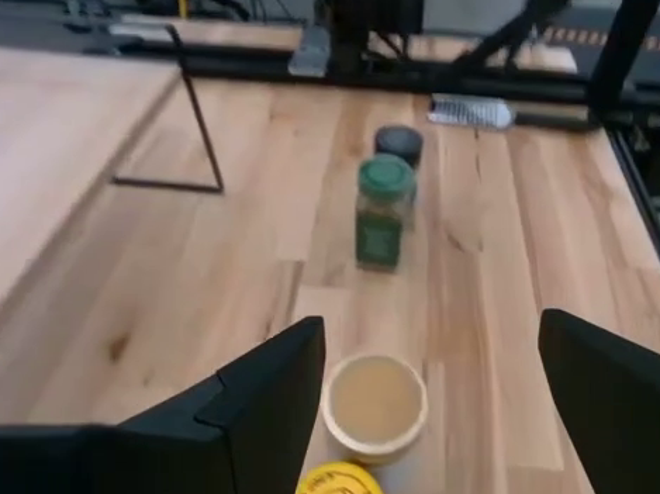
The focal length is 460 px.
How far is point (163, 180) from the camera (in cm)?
50.9
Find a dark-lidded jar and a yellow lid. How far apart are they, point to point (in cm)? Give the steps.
Dark-lidded jar: pixel (387, 173), depth ≈ 37.4 cm
Yellow lid: pixel (337, 484), depth ≈ 22.9 cm
Gap across the image ≈ 18.5 cm
Depth gap = 37.4 - 22.9 = 14.5 cm
Distance = √(gap across the image² + depth gap²) = √(18.5² + 14.5²) = 23.5 cm
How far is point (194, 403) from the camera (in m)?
0.06
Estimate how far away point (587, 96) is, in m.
0.65
